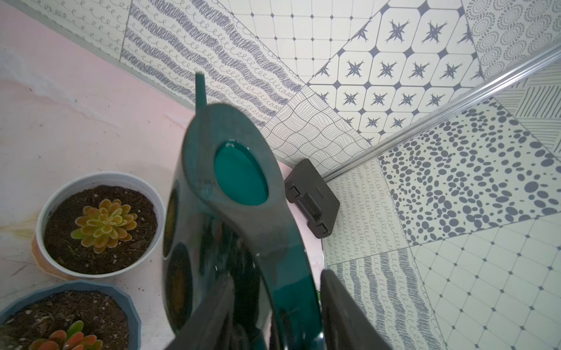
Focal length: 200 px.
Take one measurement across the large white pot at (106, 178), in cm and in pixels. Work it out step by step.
Actual size ≈ 13.0 cm
Edge pixels: (94, 173), (107, 276)
Size in the image = sqrt((107 - 94)^2 + (276 - 173)^2) = 104 px
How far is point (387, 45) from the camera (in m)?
0.484
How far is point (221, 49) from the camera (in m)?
0.488
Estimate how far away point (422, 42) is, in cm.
48.0
